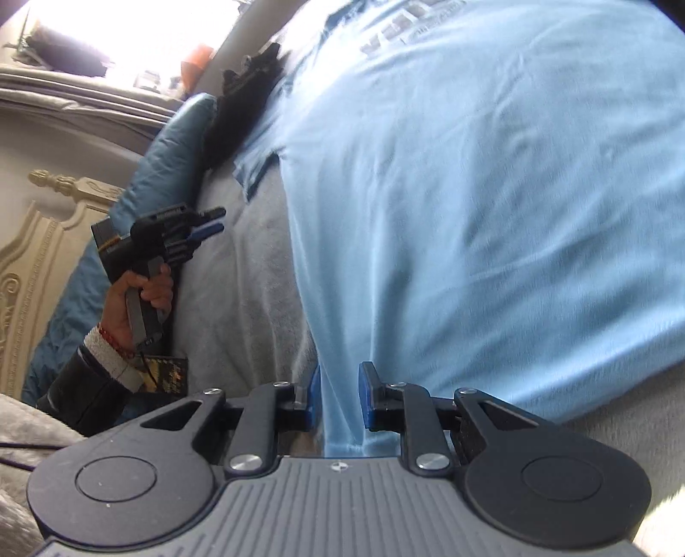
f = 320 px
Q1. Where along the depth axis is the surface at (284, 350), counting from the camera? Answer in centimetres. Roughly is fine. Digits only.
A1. 28

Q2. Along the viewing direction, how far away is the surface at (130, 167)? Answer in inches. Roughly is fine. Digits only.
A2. 52

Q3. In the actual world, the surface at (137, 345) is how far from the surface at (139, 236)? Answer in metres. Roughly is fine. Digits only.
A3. 0.13

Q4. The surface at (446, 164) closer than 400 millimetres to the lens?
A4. yes

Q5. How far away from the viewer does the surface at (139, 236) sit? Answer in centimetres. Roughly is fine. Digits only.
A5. 33

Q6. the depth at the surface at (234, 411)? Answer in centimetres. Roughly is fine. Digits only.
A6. 8

